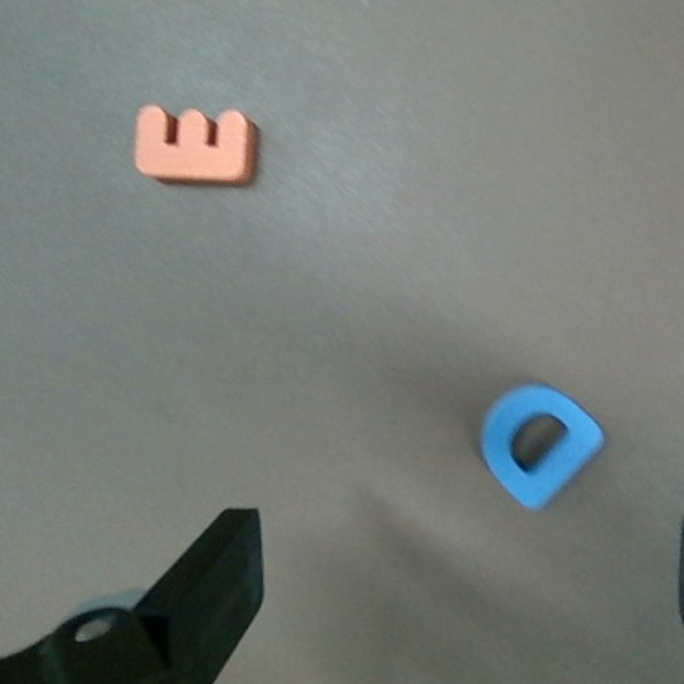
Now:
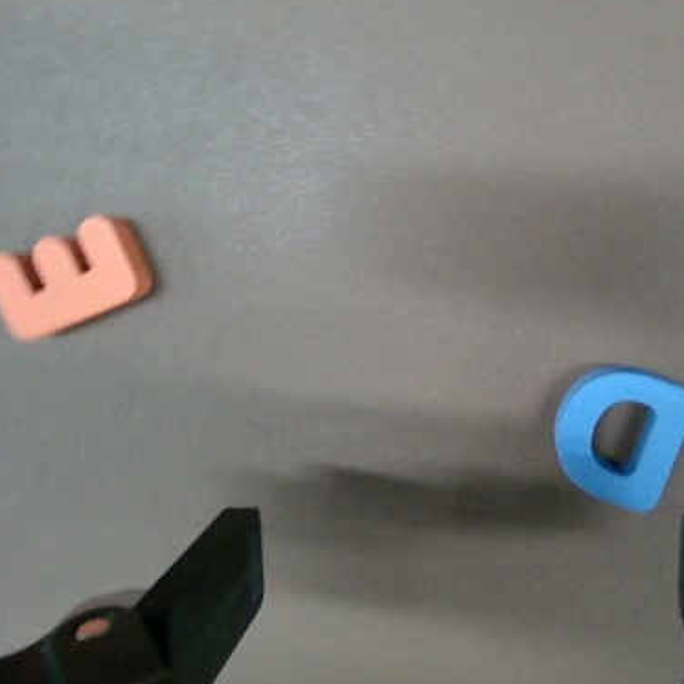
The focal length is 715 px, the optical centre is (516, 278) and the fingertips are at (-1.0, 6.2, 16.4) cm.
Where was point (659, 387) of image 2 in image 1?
[581, 414]
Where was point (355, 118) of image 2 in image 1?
[448, 129]
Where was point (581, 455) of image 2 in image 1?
[500, 445]
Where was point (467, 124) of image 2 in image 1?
[522, 165]
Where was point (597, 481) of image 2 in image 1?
[505, 470]
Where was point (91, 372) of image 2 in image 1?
[171, 220]
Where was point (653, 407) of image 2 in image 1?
[571, 430]
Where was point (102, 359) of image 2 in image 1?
[186, 216]
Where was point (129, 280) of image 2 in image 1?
[237, 166]
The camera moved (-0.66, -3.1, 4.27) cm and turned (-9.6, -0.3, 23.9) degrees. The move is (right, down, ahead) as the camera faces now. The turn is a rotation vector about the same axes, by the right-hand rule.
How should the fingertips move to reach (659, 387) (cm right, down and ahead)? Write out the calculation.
In image 1: (581, 414)
Lens distortion: small
Without the rotation = (581, 414) rotated by (9.6, 0.3, -23.9) degrees = (608, 258)
Parallax in y = 258 - 387 = -129 px
Pixels from centre = 258 - 278 = -20 px
Depth = (focal length * move down - pixels from centre * move ahead) / parallax = (715 * (-3.1) - (-20) * 4.27) / (-129) = (-2216.5 - (-85.4)) / (-129) = -2131.1 / (-129) = 16.5 cm
Right of the camera = (x - centre x) * depth / focal length = (659 - 516) * 16.5 / 715 = 3.3 cm
Down from the camera = (y - centre y) * depth / focal length = (387 - 278) * 16.5 / 715 = 2.5 cm
Offset = (right, down, depth) - fingertips = (3.3, 2.5, 16.5) - (-1.0, 6.2, 16.4) = (4.3, -3.7, 0.1) cm
Between the fingers? no
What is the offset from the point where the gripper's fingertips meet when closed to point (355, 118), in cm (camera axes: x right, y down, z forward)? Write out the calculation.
In image 1: (448, 129)
Lens distortion: small
Without the rotation = (448, 129) rotated by (9.6, 0.3, -23.9) degrees = (366, 44)
Parallax in y = 44 - 118 = -74 px
Pixels from centre = 44 - 278 = -234 px
Depth = (focal length * move down - pixels from centre * move ahead) / parallax = (715 * (-3.1) - (-234) * 4.27) / (-74) = (-2216.5 - (-999.18)) / (-74) = -1217.32 / (-74) = 16.5 cm
Right of the camera = (x - centre x) * depth / focal length = (355 - 516) * 16.5 / 715 = -3.7 cm
Down from the camera = (y - centre y) * depth / focal length = (118 - 278) * 16.5 / 715 = -3.7 cm
Offset = (right, down, depth) - fingertips = (-3.7, -3.7, 16.5) - (-1.0, 6.2, 16.4) = (-2.7, -9.9, 0.1) cm
Between the fingers? no
